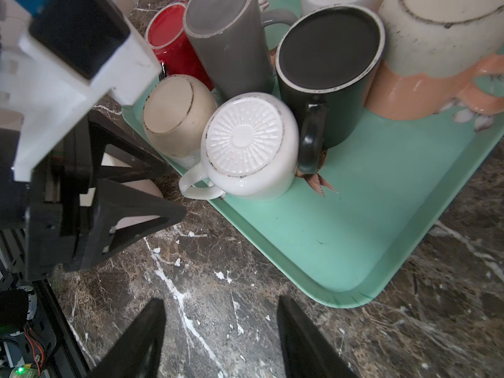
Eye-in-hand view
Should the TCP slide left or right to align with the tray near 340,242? Right.
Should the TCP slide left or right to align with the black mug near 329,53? Right.
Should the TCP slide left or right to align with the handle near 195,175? Left.
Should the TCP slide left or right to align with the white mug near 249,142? Right.
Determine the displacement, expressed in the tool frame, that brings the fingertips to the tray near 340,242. 12.3 cm right; 5.7 cm down; 10.6 cm forward.
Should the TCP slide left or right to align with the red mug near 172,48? Left.
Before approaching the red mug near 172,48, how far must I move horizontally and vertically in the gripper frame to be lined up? 5.8 cm left; 11.4 cm up.
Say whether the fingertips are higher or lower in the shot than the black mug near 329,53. Lower.
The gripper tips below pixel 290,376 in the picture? No.
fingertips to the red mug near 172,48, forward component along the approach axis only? 24.5 cm.
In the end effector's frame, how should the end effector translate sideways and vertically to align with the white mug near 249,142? 2.7 cm right; 3.7 cm up.
